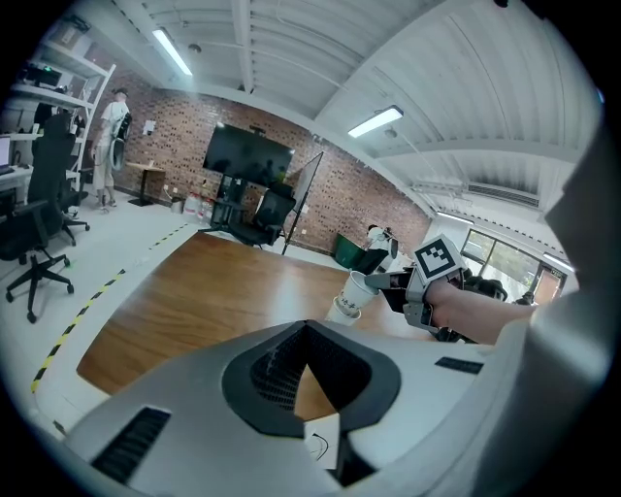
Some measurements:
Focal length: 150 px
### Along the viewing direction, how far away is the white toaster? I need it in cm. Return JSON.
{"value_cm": null}

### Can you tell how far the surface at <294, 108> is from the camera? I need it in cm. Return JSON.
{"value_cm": 235}

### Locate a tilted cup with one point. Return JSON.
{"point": [361, 288]}

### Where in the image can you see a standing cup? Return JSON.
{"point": [340, 314]}

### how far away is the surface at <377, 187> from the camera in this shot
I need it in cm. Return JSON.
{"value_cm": 348}

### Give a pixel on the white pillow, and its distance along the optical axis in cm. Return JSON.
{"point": null, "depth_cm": null}

